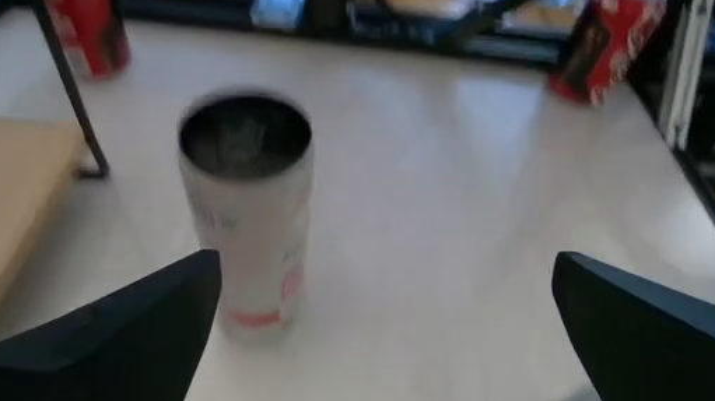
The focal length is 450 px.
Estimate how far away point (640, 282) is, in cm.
8.3
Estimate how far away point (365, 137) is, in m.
0.42
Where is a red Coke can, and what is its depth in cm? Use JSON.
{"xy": [620, 20], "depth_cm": 40.8}
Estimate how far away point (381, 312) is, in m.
0.31
